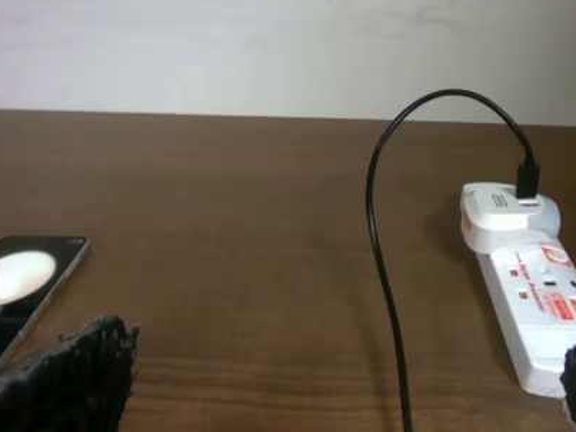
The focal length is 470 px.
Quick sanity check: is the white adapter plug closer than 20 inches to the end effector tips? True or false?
True

